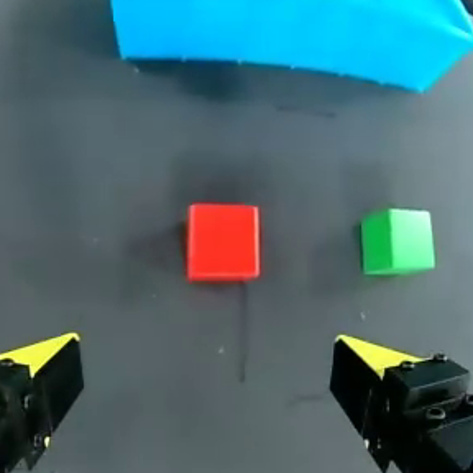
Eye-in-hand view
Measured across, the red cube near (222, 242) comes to three centimetres.
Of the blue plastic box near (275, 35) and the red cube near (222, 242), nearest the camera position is the red cube.
